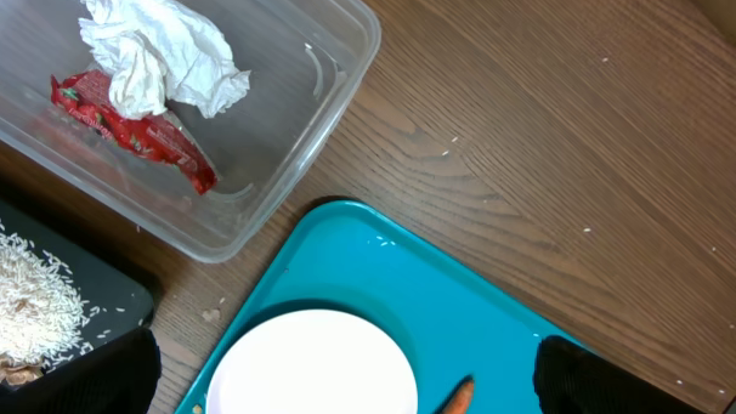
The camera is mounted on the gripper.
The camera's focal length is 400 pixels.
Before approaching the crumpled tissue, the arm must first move 13cm left and 5cm up.
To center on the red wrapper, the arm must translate left.
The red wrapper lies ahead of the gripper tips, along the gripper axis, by 21cm.
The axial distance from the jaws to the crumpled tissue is 23cm.
